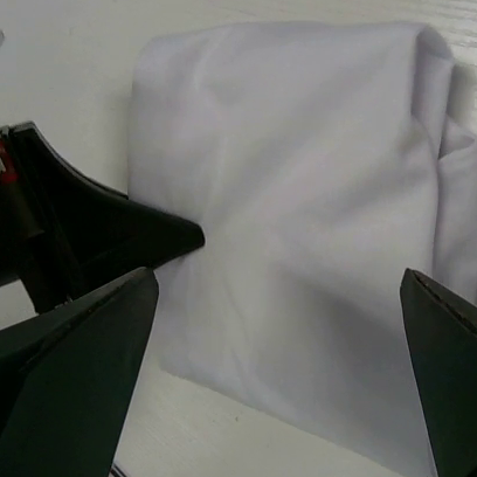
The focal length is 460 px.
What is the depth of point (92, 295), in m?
0.116
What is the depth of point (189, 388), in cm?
33.8
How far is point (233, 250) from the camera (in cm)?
28.6
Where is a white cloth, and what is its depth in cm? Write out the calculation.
Location: (305, 140)
Opposite edges: (302, 428), (311, 23)
Size in the image = √((311 - 302)² + (428 - 23)²) = 405 px
True size ≈ 22.1 cm
Depth = focal length · true size / size in the image = 460 · 22.1 / 405 = 25.1 cm
